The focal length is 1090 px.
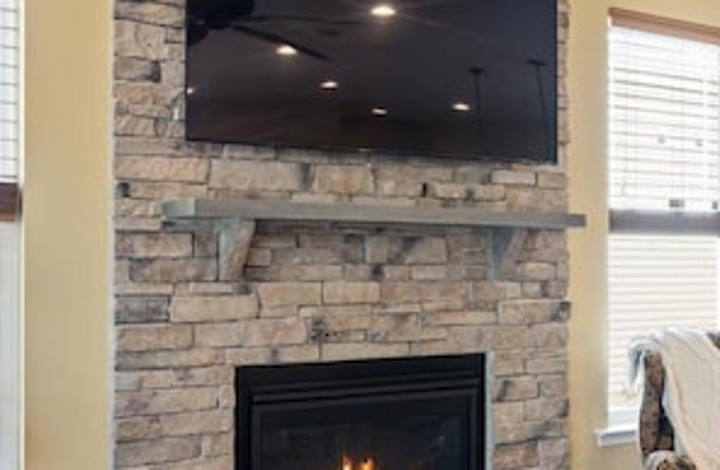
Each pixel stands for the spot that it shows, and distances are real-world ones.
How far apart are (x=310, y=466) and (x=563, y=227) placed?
1228mm

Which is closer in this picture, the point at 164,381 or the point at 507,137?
the point at 164,381

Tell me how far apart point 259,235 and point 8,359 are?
0.82 m

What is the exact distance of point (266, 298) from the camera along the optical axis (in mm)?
3561

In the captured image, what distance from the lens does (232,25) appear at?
11.3 feet

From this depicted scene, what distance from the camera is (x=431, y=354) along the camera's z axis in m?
3.87

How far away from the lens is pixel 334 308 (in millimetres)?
3680

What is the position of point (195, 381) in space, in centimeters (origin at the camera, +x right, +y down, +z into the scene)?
(-50, 45, 343)

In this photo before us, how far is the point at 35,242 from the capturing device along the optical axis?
10.6 ft

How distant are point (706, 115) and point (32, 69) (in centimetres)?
294

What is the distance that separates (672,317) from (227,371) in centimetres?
215

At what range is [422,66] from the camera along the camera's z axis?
381cm

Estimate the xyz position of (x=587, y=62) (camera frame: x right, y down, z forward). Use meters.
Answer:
(0.92, -0.70, 4.32)

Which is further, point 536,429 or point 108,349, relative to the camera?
point 536,429

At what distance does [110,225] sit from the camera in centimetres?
334

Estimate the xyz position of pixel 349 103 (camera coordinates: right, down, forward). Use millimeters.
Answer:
(-32, -436, 3650)

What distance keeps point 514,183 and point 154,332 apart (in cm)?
146

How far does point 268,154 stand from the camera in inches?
140

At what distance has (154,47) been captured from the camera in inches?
133

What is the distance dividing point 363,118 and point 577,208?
110 cm
